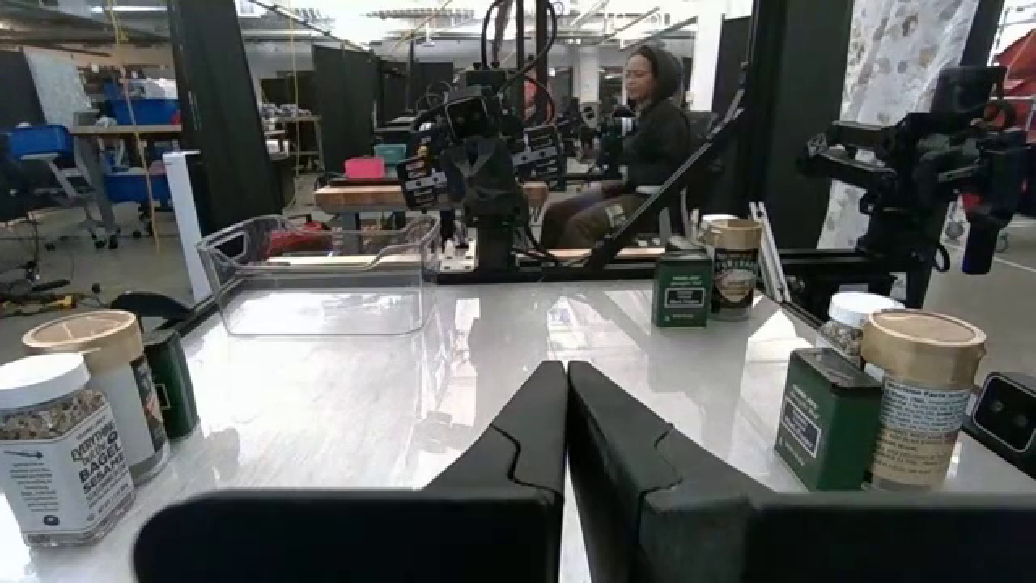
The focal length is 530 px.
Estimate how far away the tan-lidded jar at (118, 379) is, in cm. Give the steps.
Physical size ~ 10.8 cm
Endpoints: (68, 316), (167, 440)
Size in the image = sqrt((167 - 68)**2 + (440 - 316)**2) = 159 px
Distance from the camera = focal length * physical size / size in the image = 530 * 10.8 / 159 = 36.0 cm
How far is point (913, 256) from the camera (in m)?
0.799
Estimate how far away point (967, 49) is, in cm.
218.5
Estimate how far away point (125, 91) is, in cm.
418.9
